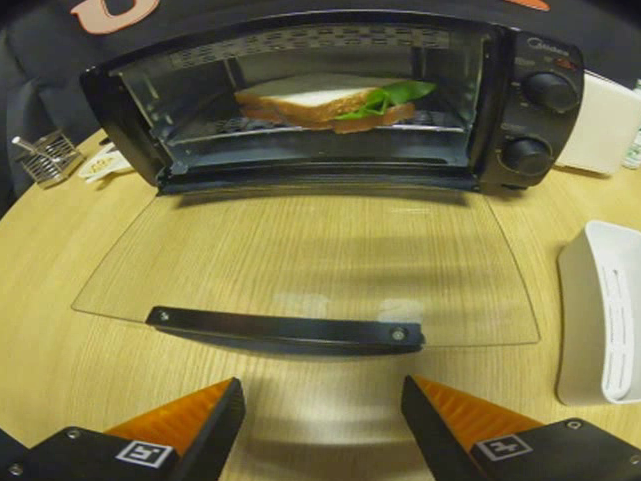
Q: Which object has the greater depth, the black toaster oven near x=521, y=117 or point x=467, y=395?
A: The black toaster oven near x=521, y=117
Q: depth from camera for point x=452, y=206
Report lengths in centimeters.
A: 26.1 cm
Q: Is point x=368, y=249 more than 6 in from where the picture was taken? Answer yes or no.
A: Yes
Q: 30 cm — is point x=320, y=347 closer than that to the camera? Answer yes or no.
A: Yes
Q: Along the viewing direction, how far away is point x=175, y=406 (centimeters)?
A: 10.9 cm
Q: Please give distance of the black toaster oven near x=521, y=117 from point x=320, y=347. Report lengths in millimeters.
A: 220 mm
